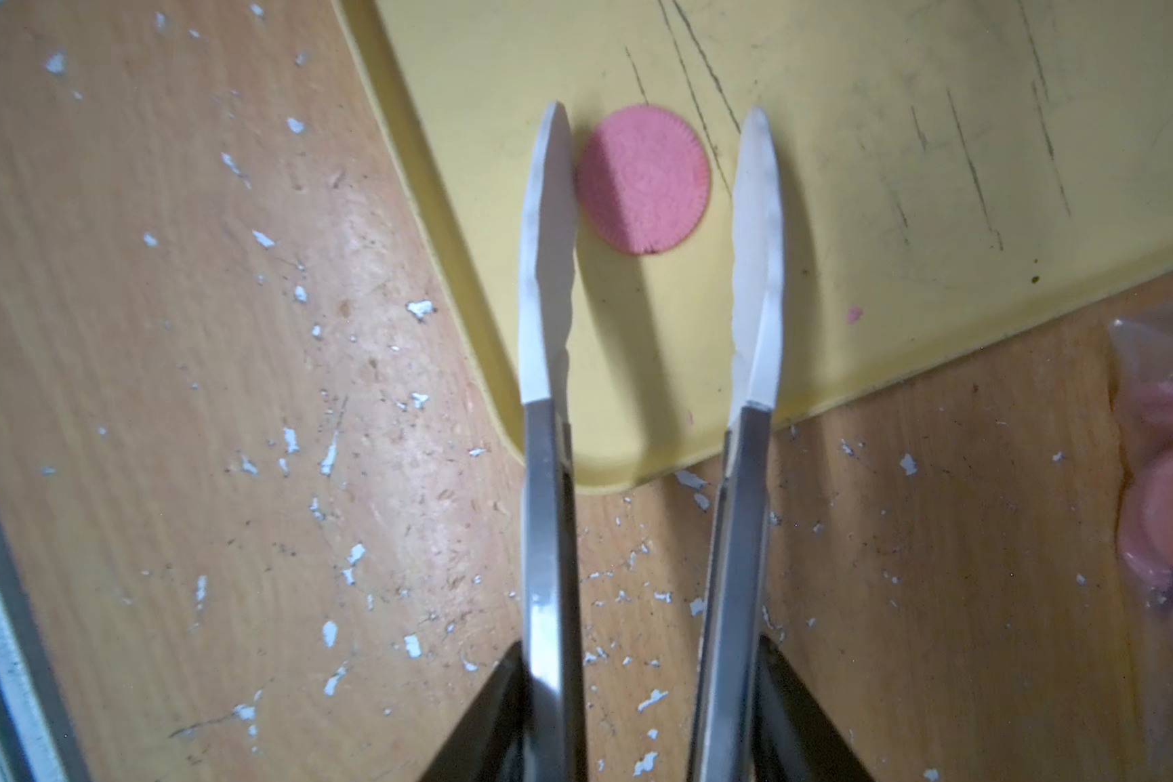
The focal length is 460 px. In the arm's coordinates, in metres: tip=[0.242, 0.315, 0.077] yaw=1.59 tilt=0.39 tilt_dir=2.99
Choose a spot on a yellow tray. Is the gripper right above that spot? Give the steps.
Yellow tray: pixel (1020, 154)
Going straight down, the gripper lands at: (617, 537)
Gap right in the image ≈ 0.137 m
Gap up in the image ≈ 0.126 m
Image right, in the arm's axes = (cos(yaw), sin(yaw)) = (cos(1.59), sin(1.59)) = (-0.019, 1.000)
Image up, in the arm's axes = (-sin(yaw), cos(yaw)) = (-1.000, -0.019)
Move = gap right × image right + gap up × image up = 0.137 × (-0.019, 1.000) + 0.126 × (-1.000, -0.019) = (-0.129, 0.135) m
Goal = tip + move = (0.242, 0.315) + (-0.129, 0.135) = (0.113, 0.450) m
Distance to move = √((-0.129)² + 0.135²) = 0.187 m
Lined up (within 0.02 m)? 0.187 ≥ 0.02, so no
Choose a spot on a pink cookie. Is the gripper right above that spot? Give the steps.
Pink cookie: pixel (641, 171)
Going straight down, the gripper lands at: (617, 537)
Gap right in the image ≈ 0.006 m
Gap up in the image ≈ 0.117 m
Image right, in the arm's axes = (cos(yaw), sin(yaw)) = (cos(1.59), sin(1.59)) = (-0.019, 1.000)
Image up, in the arm's axes = (-sin(yaw), cos(yaw)) = (-1.000, -0.019)
Move = gap right × image right + gap up × image up = 0.006 × (-0.019, 1.000) + 0.117 × (-1.000, -0.019) = (-0.117, 0.004) m
Goal = tip + move = (0.242, 0.315) + (-0.117, 0.004) = (0.125, 0.319) m
Distance to move = √((-0.117)² + 0.004²) = 0.117 m
Lined up (within 0.02 m)? 0.117 ≥ 0.02, so no
